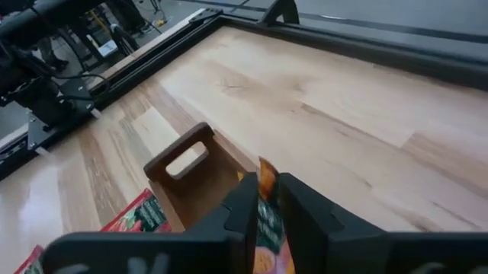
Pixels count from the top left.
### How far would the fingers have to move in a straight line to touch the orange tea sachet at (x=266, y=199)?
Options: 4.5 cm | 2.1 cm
4.5 cm

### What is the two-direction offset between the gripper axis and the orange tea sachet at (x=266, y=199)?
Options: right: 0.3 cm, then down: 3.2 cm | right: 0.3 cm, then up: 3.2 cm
right: 0.3 cm, then down: 3.2 cm

